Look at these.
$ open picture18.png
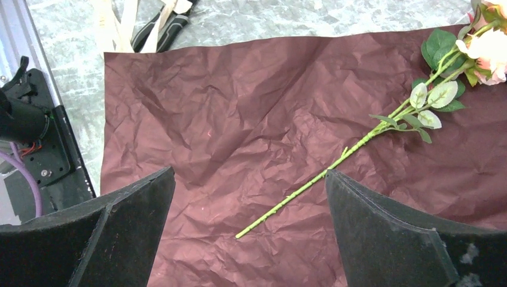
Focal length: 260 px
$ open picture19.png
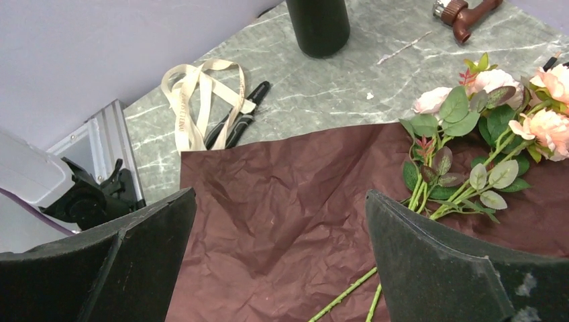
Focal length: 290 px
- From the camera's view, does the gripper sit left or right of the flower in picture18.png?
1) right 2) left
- 2) left
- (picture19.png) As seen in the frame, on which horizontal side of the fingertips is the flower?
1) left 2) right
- 2) right
